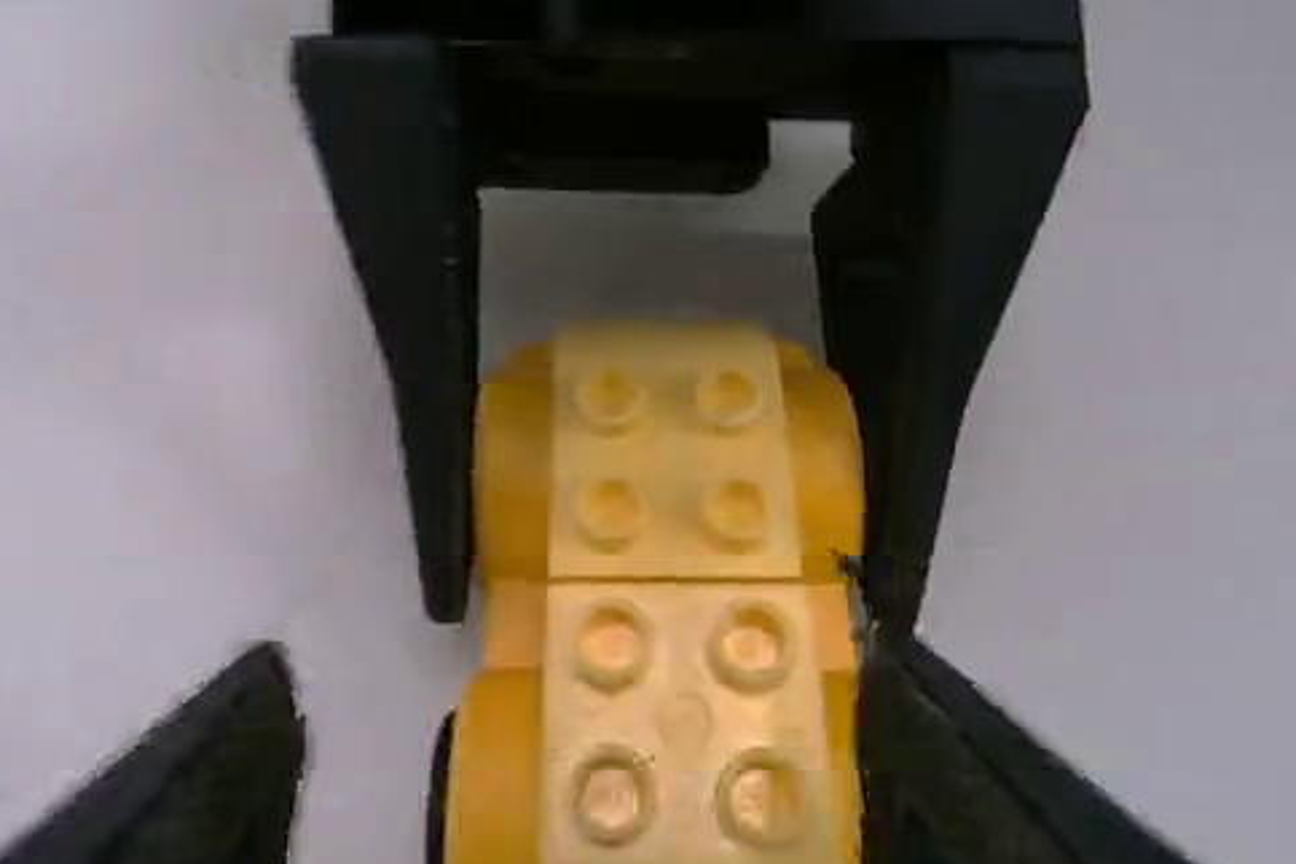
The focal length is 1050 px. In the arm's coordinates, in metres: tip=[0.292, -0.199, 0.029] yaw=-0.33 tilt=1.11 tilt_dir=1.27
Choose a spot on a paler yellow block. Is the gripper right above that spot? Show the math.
Paler yellow block: at (650, 782)
Spot straight below the gripper: (592, 761)
Error right in the picture: about 0.006 m
Error up in the picture: about -0.003 m
Picture right, in the arm's axes = (cos(yaw), sin(yaw)) = (cos(-0.33), sin(-0.33)) = (0.946, -0.324)
Picture up, in the arm's axes = (-sin(yaw), cos(yaw)) = (0.324, 0.946)
Move = error right * picture right + error up * picture up = 0.006 * (0.946, -0.324) + (-0.003) * (0.324, 0.946) = (0.005, -0.005) m
Target = tip + move = (0.292, -0.199) + (0.005, -0.005) = (0.297, -0.204) m
Length of the move = sqrt(0.005^2 + (-0.005)^2) = 0.007 m
Lined up (within 0.02 m)? 0.007 < 0.02, so yes
